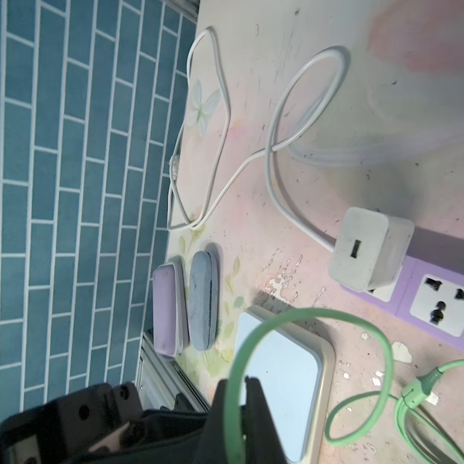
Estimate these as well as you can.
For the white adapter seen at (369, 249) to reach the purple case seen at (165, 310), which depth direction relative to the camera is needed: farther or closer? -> farther
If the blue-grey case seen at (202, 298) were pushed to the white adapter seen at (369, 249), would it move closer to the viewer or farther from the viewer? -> closer
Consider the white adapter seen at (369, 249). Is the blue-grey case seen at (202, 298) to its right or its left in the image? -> left
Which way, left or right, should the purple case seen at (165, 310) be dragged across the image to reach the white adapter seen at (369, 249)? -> right
